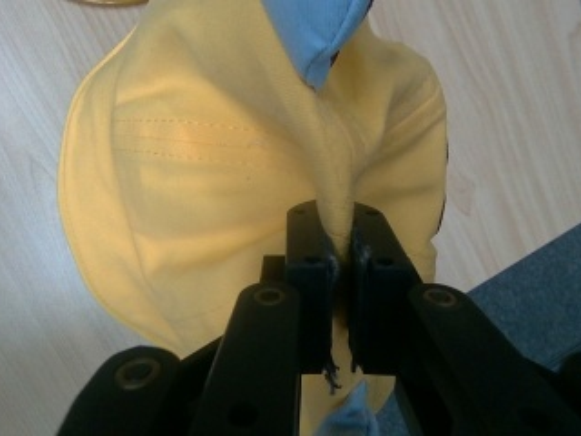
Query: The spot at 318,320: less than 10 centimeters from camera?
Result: yes
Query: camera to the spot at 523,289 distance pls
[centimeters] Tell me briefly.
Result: The estimated depth of the spot at 523,289 from the camera is 110.8 centimeters.
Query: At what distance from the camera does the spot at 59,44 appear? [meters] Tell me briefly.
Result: The depth of the spot at 59,44 is 0.265 meters.
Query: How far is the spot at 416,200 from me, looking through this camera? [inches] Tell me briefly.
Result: Looking through the camera, the spot at 416,200 is about 6.0 inches away.
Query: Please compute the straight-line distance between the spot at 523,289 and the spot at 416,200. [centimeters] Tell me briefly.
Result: Going straight from the spot at 523,289 to the spot at 416,200 covers 115.5 centimeters.
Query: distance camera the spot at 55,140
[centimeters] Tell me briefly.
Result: From the lens, the spot at 55,140 is about 26.8 centimeters away.
